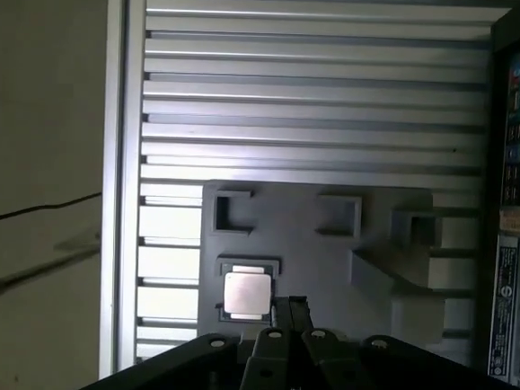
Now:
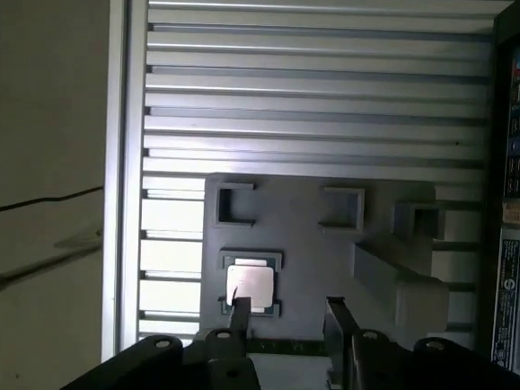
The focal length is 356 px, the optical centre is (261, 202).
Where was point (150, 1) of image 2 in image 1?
[148, 8]
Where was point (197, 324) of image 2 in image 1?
[194, 331]
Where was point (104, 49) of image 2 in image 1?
[103, 52]
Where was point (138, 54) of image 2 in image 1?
[136, 61]
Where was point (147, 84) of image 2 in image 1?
[145, 91]
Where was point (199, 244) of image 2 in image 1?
[197, 251]
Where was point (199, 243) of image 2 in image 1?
[197, 250]
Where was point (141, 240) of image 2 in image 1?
[139, 247]
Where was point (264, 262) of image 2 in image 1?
[261, 270]
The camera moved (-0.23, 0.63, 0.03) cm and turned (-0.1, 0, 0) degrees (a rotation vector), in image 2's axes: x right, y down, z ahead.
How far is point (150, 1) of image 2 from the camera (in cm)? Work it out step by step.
In image 1: (148, 8)
Lens distortion: small
Corrected for the turn = (148, 8) rotated by (0.1, 0, 0) degrees = (148, 7)
Disparity in y = 7 - 1 = 6 px, too small to triangulate
Depth by eye ~ 33.5 cm
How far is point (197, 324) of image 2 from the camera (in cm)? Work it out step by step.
In image 1: (194, 331)
Lens distortion: small
Corrected for the turn = (194, 331) rotated by (0.1, 0, 0) degrees = (194, 330)
Disparity in y = 330 - 324 = 6 px, too small to triangulate
Depth by eye ~ 34.7 cm
